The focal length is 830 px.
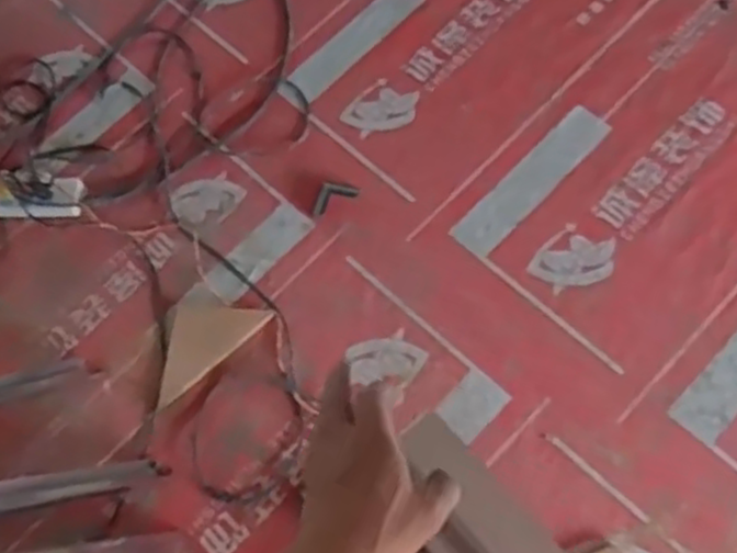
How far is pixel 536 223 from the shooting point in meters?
1.683

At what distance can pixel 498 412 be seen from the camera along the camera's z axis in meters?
1.550

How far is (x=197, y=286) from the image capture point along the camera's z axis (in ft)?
5.508

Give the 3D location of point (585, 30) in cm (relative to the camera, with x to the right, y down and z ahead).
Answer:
(47.3, -53.9, 183.9)

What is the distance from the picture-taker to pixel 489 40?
1852 millimetres

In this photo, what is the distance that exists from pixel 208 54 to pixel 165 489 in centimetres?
98.2

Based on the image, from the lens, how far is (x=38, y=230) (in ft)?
5.903

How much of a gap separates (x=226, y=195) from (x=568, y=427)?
835mm

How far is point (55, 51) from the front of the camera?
193.9 centimetres

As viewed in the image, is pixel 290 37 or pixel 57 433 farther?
pixel 290 37

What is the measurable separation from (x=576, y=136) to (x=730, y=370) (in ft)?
1.797

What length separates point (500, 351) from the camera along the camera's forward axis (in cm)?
160.4

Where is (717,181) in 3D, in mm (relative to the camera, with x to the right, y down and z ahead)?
(700, -191, 1703)

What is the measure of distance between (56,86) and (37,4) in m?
0.229

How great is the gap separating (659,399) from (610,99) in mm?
638

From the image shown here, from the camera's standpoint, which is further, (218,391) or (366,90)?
(366,90)

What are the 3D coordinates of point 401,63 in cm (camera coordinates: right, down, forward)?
(7.3, -47.2, 184.4)

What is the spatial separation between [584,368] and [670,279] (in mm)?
251

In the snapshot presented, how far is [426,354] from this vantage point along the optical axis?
1.601 metres

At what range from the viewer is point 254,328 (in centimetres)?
164.5
